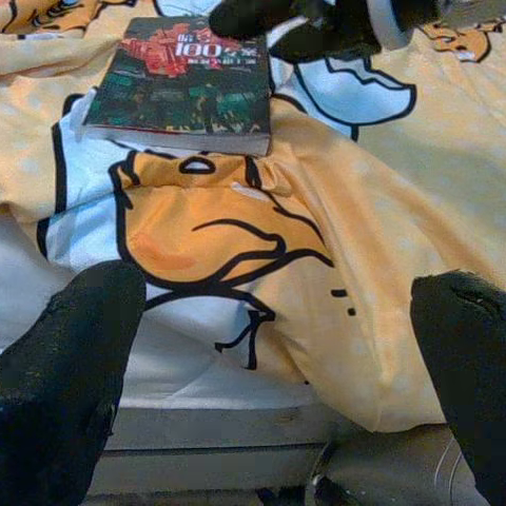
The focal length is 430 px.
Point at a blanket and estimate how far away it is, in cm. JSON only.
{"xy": [422, 158], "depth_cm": 35.0}
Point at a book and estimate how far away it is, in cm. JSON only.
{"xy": [188, 89], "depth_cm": 32.7}
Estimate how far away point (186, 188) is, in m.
0.285
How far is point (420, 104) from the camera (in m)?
0.396
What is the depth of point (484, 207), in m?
0.335
